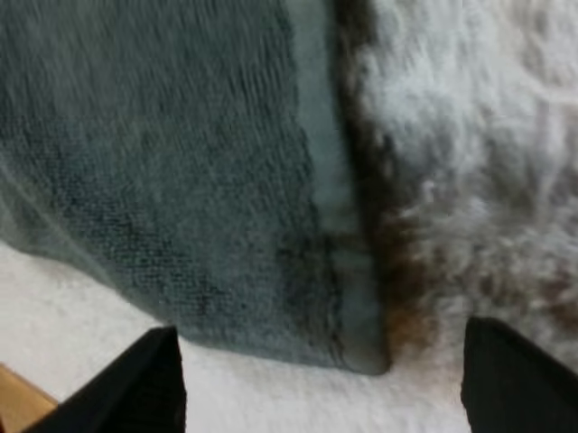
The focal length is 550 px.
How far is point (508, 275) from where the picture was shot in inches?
4.37

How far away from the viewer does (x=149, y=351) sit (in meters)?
0.095

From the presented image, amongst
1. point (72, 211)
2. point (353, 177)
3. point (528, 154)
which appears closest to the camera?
point (528, 154)

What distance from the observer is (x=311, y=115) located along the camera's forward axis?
4.78 inches

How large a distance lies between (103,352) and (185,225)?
112mm

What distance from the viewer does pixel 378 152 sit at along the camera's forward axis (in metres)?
0.120

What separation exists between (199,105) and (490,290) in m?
0.083

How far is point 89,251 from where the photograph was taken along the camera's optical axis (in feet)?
0.613

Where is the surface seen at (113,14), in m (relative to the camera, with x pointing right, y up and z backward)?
(-0.049, 0.057, -0.150)

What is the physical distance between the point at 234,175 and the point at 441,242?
55 mm

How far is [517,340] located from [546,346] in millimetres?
21

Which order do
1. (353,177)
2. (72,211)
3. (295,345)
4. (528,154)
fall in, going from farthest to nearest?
(72,211), (295,345), (353,177), (528,154)

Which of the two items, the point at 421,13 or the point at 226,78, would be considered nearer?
the point at 421,13

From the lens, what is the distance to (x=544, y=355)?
0.089m

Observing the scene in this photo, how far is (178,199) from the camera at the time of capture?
16.1 centimetres

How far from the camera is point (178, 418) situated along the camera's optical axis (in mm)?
106

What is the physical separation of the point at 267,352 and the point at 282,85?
0.079 meters

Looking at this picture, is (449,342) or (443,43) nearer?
(443,43)

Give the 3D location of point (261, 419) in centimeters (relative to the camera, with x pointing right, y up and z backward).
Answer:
(-1.1, -6.5, -18.4)

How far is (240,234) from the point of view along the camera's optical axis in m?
0.149

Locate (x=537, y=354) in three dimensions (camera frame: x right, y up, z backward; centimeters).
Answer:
(3.9, -2.1, -8.9)

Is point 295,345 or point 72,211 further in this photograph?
point 72,211
